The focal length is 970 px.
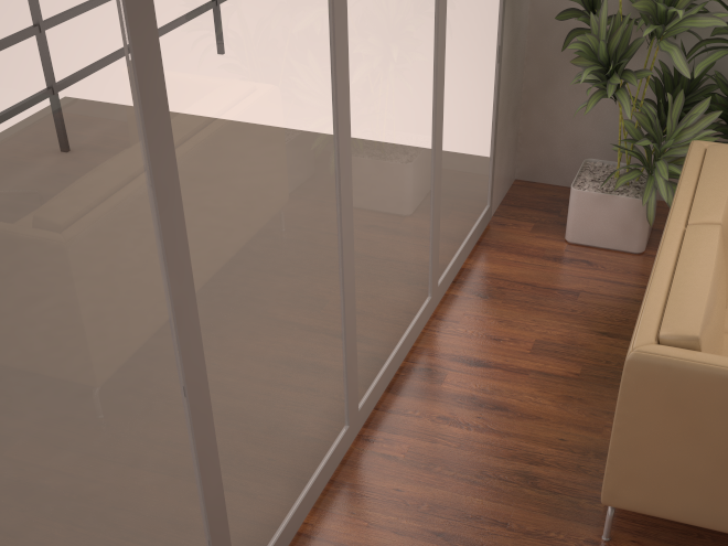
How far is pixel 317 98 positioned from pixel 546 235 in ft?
8.63

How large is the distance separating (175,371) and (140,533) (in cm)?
40

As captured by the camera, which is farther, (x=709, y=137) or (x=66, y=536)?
(x=709, y=137)

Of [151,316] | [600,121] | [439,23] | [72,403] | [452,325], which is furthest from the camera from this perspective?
[600,121]

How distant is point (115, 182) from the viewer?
2.04m

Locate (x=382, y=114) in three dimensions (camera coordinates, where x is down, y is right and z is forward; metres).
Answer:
(-0.54, 0.07, 3.49)

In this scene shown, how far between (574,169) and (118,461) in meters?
4.12

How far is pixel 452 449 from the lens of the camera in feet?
12.3

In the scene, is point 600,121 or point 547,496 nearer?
point 547,496

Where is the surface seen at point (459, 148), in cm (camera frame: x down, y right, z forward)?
(-56, 44, 455)

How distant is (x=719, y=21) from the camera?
4250 mm

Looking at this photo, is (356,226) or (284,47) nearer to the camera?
(284,47)

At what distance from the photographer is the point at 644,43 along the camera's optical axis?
5.30 meters

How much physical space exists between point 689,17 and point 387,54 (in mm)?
1667

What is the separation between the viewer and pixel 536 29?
18.0 ft

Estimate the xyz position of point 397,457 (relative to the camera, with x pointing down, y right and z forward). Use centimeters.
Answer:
(71, 13, 371)

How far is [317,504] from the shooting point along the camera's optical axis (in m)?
3.48

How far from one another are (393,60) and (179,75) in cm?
142

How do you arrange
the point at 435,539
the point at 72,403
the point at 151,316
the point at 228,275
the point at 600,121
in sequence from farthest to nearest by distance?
1. the point at 600,121
2. the point at 435,539
3. the point at 228,275
4. the point at 151,316
5. the point at 72,403

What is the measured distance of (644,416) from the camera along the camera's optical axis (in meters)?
2.99

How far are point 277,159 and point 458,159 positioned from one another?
196cm

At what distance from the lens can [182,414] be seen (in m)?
2.44

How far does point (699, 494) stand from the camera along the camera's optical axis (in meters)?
3.05
